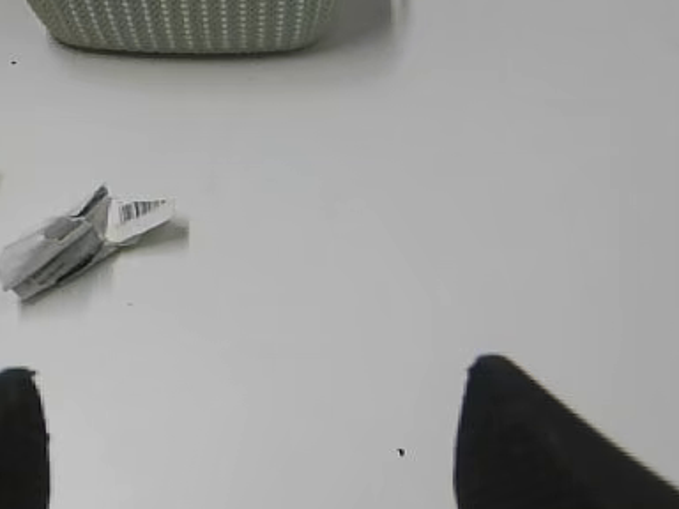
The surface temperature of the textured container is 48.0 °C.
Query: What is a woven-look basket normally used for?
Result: Storing or carrying things
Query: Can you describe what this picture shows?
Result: Two dark gripper fingers reach over a pale surface with a crumpled piece of printed wrapper or paper on the left and the bottom of a grey-green textured container at the top.
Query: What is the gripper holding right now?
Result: Nothing
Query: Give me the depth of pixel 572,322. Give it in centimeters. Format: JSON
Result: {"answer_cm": 40.2}
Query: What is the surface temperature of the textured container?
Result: 48.0 °C
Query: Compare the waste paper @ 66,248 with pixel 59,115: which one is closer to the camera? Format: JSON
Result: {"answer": "waste paper @ 66,248"}
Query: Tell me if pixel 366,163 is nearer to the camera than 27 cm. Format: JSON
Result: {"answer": false}
